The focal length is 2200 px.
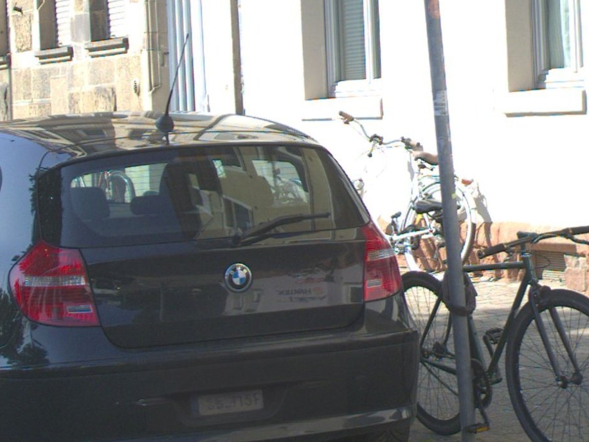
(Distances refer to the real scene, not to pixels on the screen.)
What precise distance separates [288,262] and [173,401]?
0.62 m

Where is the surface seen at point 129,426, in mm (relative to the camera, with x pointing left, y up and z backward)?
(554, -683, -7424)

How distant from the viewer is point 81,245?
7497 millimetres

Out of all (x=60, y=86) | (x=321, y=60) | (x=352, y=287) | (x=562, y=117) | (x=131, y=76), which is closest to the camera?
(x=352, y=287)

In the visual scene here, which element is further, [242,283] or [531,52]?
[531,52]

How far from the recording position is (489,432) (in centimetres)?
867

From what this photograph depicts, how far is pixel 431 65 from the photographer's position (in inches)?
615

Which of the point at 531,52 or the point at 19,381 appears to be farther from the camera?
the point at 531,52

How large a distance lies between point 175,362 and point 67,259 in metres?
0.51

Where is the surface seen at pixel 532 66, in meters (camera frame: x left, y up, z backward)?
(-1.56, 1.01, -14.45)

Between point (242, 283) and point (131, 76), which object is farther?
point (131, 76)

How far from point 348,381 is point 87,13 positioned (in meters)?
16.6

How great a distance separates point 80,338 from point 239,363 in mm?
546

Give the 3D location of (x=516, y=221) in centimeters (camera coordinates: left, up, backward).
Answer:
(-148, 0, -1469)

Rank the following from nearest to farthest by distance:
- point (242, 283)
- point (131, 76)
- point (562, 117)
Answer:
point (242, 283)
point (562, 117)
point (131, 76)

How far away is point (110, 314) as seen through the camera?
24.2 feet

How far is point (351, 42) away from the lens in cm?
1744

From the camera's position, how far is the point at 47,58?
2466 centimetres

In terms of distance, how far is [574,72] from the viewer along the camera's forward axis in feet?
47.6

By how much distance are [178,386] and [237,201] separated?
105cm

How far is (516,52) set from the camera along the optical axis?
1456 cm

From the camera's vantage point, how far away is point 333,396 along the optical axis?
7521mm

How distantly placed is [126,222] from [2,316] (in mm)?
691
